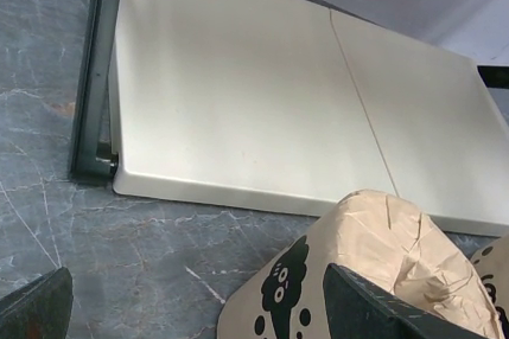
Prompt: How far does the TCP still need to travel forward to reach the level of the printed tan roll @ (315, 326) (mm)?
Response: 11mm

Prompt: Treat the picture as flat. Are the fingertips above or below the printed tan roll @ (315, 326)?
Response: above

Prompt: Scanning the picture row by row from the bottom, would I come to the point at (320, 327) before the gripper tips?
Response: yes

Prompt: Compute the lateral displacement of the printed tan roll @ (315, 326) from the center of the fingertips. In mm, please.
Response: right 50mm

